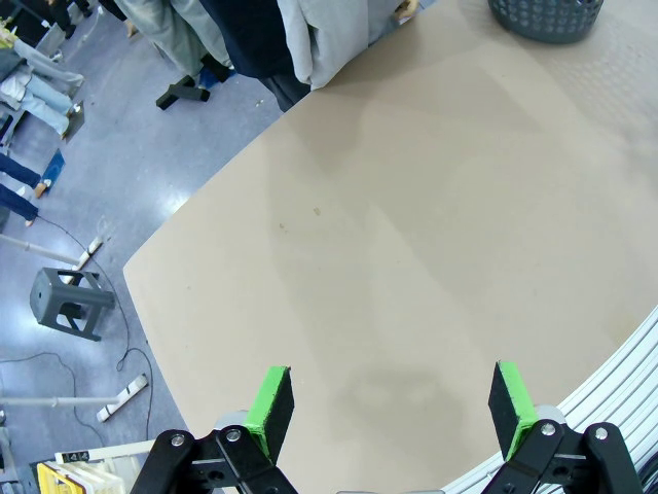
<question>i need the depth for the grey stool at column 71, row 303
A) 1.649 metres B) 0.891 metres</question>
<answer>A)</answer>
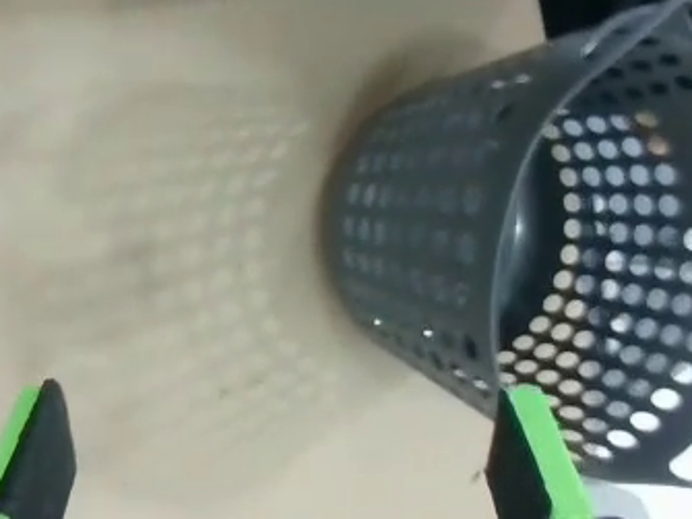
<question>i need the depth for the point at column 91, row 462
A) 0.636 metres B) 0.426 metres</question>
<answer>B)</answer>
